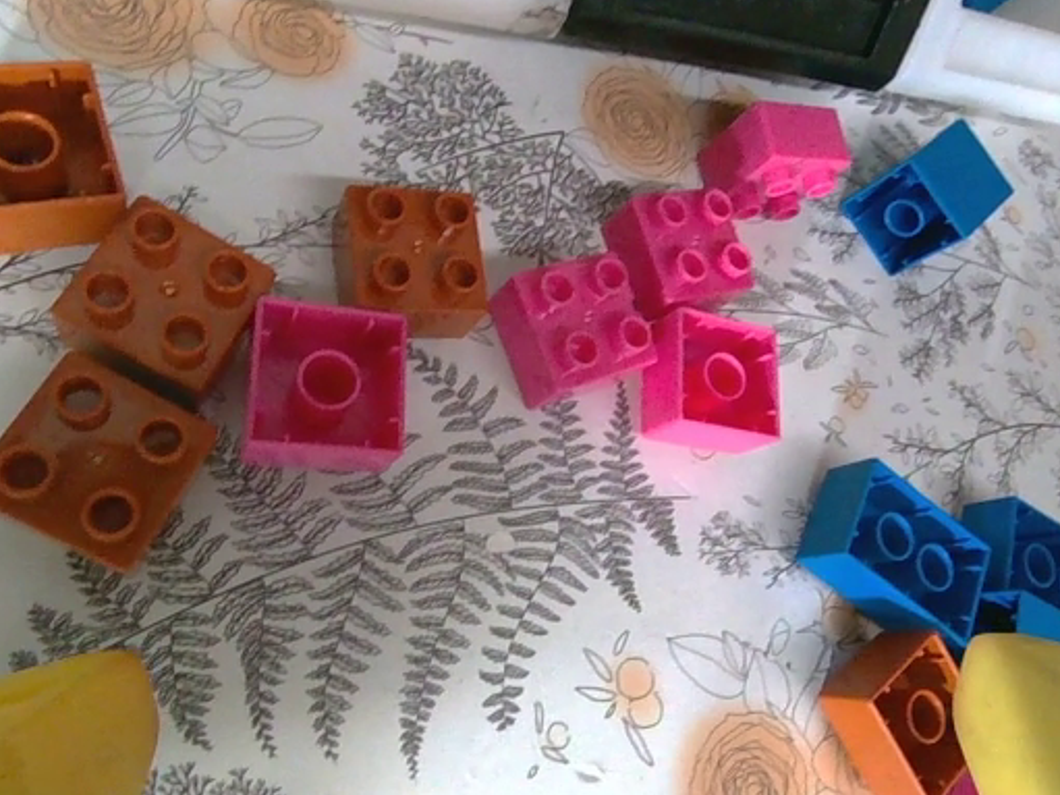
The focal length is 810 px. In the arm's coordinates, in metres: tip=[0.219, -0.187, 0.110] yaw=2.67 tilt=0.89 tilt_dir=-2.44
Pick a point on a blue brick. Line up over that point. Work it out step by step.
Blue brick: at (926, 206)
Spot straight below the gripper: (362, 682)
Gap right in the picture ≈ 0.166 m
Gap up in the picture ≈ 0.143 m
Picture right, in the arm's axes = (cos(yaw), sin(yaw)) = (cos(2.67), sin(2.67)) = (-0.891, 0.454)
Picture up, in the arm's axes = (-sin(yaw), cos(yaw)) = (-0.454, -0.891)
Move = gap right * picture right + gap up * picture up = 0.166 * (-0.891, 0.454) + 0.143 * (-0.454, -0.891) = (-0.213, -0.052) m
Goal = tip + move = (0.219, -0.187) + (-0.213, -0.052) = (0.006, -0.239) m
Distance to move = sqrt((-0.213)^2 + (-0.052)^2) = 0.219 m
Already lined up (within 0.02 m)? 0.219 >= 0.02, so no
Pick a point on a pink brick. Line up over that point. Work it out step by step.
Pink brick: at (326, 407)
Spot straight below the gripper: (362, 682)
Gap right in the picture ≈ -0.017 m
Gap up in the picture ≈ 0.053 m
Picture right, in the arm's axes = (cos(yaw), sin(yaw)) = (cos(2.67), sin(2.67)) = (-0.891, 0.454)
Picture up, in the arm's axes = (-sin(yaw), cos(yaw)) = (-0.454, -0.891)
Move = gap right * picture right + gap up * picture up = -0.017 * (-0.891, 0.454) + 0.053 * (-0.454, -0.891) = (-0.009, -0.055) m
Goal = tip + move = (0.219, -0.187) + (-0.009, -0.055) = (0.210, -0.242) m
Distance to move = sqrt((-0.009)^2 + (-0.055)^2) = 0.056 m
Already lined up (within 0.02 m)? 0.056 >= 0.02, so no
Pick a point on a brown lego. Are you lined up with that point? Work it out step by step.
Brown lego: at (409, 258)
Spot straight below the gripper: (362, 682)
Gap right in the picture ≈ -0.001 m
Gap up in the picture ≈ 0.092 m
Picture right, in the arm's axes = (cos(yaw), sin(yaw)) = (cos(2.67), sin(2.67)) = (-0.891, 0.454)
Picture up, in the arm's axes = (-sin(yaw), cos(yaw)) = (-0.454, -0.891)
Move = gap right * picture right + gap up * picture up = -0.001 * (-0.891, 0.454) + 0.092 * (-0.454, -0.891) = (-0.041, -0.082) m
Goal = tip + move = (0.219, -0.187) + (-0.041, -0.082) = (0.178, -0.269) m
Distance to move = sqrt((-0.041)^2 + (-0.082)^2) = 0.092 m
Lined up (within 0.02 m)? 0.092 >= 0.02, so no
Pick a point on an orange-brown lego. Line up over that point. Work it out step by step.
Orange-brown lego: at (17, 144)
Spot straight below the gripper: (362, 682)
Gap right in the picture ≈ -0.082 m
Gap up in the picture ≈ 0.103 m
Picture right, in the arm's axes = (cos(yaw), sin(yaw)) = (cos(2.67), sin(2.67)) = (-0.891, 0.454)
Picture up, in the arm's axes = (-sin(yaw), cos(yaw)) = (-0.454, -0.891)
Move = gap right * picture right + gap up * picture up = -0.082 * (-0.891, 0.454) + 0.103 * (-0.454, -0.891) = (0.026, -0.129) m
Goal = tip + move = (0.219, -0.187) + (0.026, -0.129) = (0.245, -0.316) m
Distance to move = sqrt(0.026^2 + (-0.129)^2) = 0.132 m
Already lined up (within 0.02 m)? 0.132 >= 0.02, so no
